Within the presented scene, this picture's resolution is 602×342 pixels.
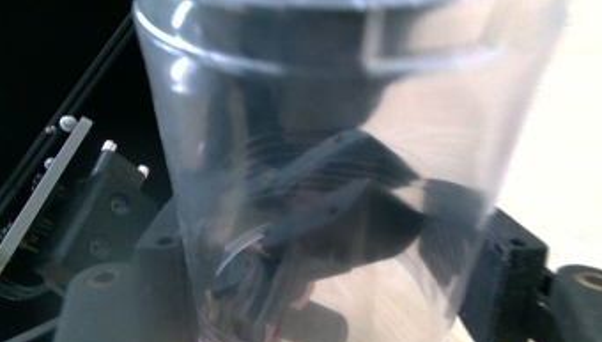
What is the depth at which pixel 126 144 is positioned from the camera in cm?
103.6

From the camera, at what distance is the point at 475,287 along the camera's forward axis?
0.081 m

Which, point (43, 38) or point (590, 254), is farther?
point (43, 38)

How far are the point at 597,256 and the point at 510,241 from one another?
0.543 feet

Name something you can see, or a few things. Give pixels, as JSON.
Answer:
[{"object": "cup", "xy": [312, 190]}]

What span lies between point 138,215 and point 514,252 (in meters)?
0.150

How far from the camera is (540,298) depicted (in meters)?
0.071

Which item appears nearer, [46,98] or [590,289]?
[590,289]

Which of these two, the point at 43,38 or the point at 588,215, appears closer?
the point at 588,215

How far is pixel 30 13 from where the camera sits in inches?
36.21

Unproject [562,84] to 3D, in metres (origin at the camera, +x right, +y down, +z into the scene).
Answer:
(0.186, -0.062, 0.281)

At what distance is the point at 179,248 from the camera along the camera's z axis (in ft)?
0.243

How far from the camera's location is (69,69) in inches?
38.17

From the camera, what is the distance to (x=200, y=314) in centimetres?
7.5

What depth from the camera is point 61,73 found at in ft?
3.151

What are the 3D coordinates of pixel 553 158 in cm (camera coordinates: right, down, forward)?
(16.1, -0.8, 25.0)

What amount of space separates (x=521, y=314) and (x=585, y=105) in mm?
240

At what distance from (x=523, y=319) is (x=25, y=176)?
1.128 m
